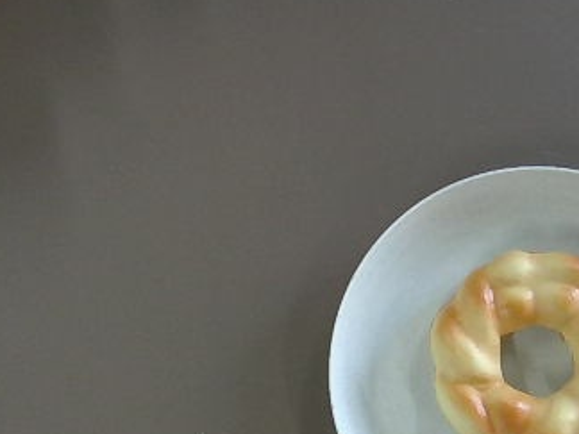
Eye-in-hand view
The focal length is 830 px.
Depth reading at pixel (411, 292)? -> 423 millimetres.
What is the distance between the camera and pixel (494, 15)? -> 452 millimetres.
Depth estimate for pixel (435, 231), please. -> 420 millimetres.
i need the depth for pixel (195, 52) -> 468 millimetres.
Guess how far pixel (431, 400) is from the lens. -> 413 millimetres.
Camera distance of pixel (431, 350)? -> 407 millimetres.
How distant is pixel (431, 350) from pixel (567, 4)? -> 201 millimetres.
